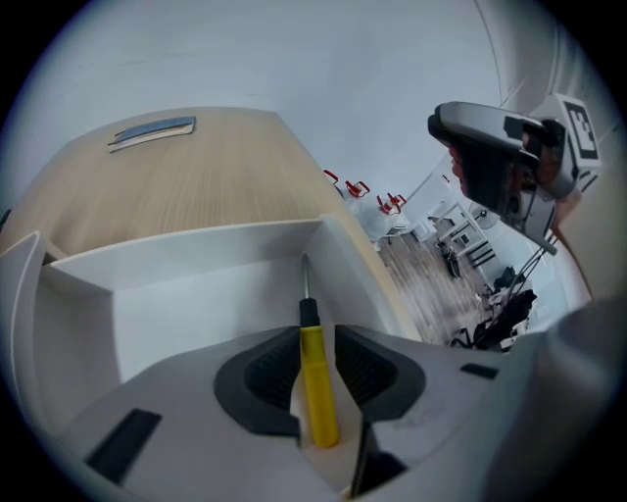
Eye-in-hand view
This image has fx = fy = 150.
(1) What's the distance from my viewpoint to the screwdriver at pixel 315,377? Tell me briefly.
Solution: 0.090 meters from the camera.
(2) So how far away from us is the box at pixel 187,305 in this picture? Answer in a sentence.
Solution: I'd estimate 0.096 meters.
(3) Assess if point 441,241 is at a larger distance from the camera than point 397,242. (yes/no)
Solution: Yes.
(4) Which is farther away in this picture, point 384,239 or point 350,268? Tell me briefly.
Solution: Farther: point 384,239
